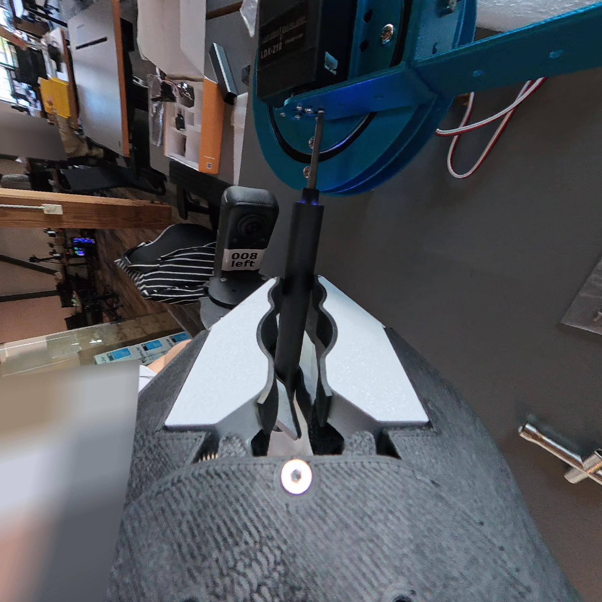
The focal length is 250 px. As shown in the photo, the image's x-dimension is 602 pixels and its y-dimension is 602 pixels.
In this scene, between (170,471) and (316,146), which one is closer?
(170,471)

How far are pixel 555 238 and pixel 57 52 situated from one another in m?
4.077

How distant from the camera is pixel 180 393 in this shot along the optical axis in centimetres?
7.1

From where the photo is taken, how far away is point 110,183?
6.677ft

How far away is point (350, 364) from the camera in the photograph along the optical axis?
3.17 inches

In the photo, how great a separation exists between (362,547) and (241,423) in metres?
0.037

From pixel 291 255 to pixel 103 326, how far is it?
159.74 inches

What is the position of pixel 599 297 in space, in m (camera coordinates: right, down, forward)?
(0.150, -0.002, 0.127)

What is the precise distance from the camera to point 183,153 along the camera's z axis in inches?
44.87

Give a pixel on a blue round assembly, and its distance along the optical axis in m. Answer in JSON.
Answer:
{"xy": [374, 97], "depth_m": 0.101}

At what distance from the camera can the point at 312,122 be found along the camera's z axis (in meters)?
0.138

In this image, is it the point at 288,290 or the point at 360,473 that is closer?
the point at 360,473

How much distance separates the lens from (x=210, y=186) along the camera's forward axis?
1.059 meters

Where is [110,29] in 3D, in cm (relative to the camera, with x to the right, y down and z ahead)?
(-105.2, -150.4, 139.8)

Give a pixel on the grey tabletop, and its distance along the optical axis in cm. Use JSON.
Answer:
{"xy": [456, 260], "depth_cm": 16.8}

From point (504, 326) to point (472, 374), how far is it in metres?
0.040

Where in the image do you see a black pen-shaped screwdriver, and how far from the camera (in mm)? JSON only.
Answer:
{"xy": [298, 293], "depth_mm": 139}

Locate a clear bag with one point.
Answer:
(586,293)

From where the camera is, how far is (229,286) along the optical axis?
0.230m

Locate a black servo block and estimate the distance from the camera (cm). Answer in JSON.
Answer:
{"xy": [293, 45], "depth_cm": 10.9}

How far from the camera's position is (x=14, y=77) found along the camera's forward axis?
4.372 m

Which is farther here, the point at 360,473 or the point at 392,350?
the point at 392,350
